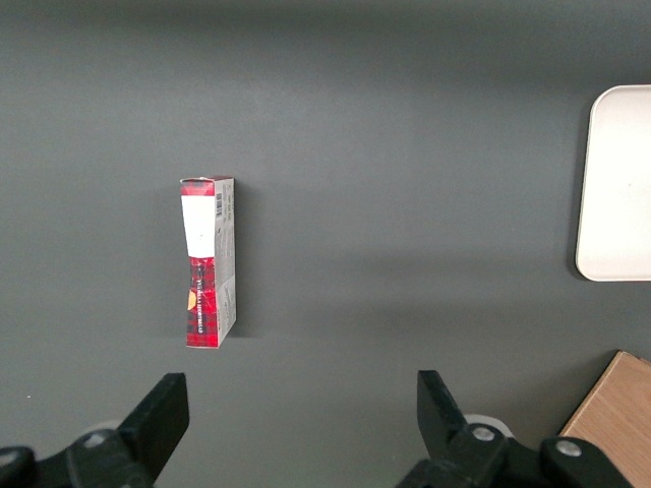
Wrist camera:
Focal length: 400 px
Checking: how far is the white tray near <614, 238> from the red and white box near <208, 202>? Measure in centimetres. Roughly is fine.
They're about 54 cm apart.
